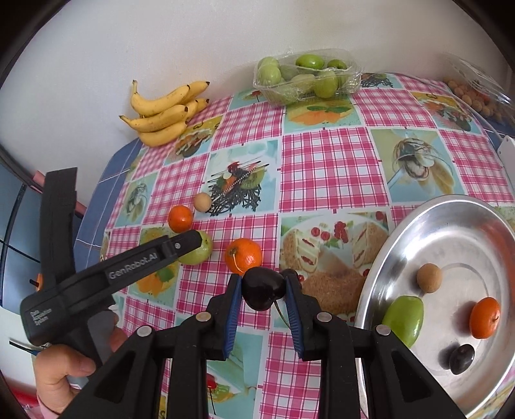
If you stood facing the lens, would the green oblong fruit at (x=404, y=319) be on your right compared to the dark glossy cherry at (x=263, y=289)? no
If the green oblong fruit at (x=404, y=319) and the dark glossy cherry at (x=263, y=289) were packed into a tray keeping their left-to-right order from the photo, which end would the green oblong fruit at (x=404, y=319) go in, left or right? right
